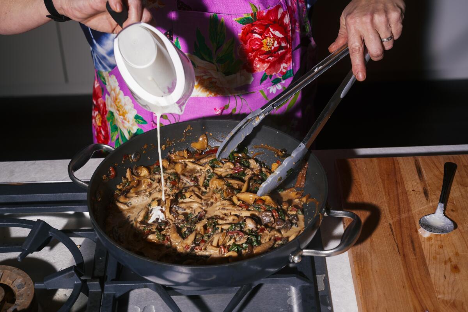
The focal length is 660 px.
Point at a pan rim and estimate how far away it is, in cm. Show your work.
Pixel: (238, 262)
Endpoints: (90, 215), (324, 202)
Apparent span = √((324 - 90)² + (215 - 202)²) = 234 px
True span ≈ 28.8 cm
Depth = focal length × true span / apparent span = 660 × 28.8 / 234 = 81.2 cm
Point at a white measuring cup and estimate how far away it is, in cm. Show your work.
Pixel: (152, 67)
Endpoints: (108, 2), (183, 112)
Apparent span = √((183 - 108)² + (112 - 2)²) = 133 px
True span ≈ 16.3 cm
Depth = focal length × true span / apparent span = 660 × 16.3 / 133 = 80.9 cm
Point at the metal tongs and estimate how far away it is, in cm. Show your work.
Pixel: (275, 103)
Endpoints: (222, 158), (366, 54)
Apparent span = √((366 - 222)² + (158 - 54)²) = 178 px
True span ≈ 25.4 cm
Depth = focal length × true span / apparent span = 660 × 25.4 / 178 = 94.2 cm
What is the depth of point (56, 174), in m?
1.051
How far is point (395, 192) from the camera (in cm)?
97.9
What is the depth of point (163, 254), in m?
0.901
